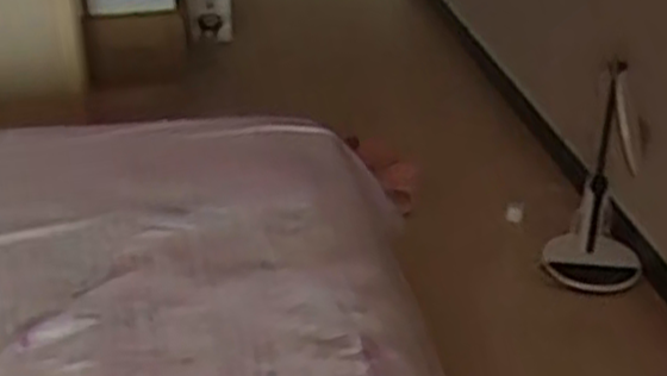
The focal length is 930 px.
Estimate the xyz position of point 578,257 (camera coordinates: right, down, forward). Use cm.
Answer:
(49.4, 14.0, 191.3)

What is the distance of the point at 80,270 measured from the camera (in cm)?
118.0

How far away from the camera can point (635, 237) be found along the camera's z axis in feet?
6.17

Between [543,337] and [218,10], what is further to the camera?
[218,10]

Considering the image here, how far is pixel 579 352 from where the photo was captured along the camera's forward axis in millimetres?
1735

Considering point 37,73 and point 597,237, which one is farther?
point 37,73

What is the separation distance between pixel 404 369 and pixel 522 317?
2.571 ft

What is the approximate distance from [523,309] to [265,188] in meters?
0.65

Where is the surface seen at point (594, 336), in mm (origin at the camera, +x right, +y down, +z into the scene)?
(486, 276, 1769)

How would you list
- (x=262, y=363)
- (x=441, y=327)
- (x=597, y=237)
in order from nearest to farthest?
(x=262, y=363)
(x=441, y=327)
(x=597, y=237)

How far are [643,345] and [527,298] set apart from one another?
0.23 metres

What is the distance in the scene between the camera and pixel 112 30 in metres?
2.33

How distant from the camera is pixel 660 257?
6.001 feet

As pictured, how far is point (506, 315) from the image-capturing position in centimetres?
178.7

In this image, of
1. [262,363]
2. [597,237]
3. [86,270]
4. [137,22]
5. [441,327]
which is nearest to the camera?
[262,363]

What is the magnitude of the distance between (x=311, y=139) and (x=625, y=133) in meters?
0.59

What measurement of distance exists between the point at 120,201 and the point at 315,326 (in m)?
0.36

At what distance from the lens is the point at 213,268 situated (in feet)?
3.79

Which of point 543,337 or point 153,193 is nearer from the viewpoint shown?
point 153,193

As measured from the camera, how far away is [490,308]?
179.5cm

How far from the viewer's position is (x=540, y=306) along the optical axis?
1.82 m

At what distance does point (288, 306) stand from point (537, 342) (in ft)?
2.54

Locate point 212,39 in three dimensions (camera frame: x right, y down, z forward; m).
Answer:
(-0.363, -0.445, 2.771)
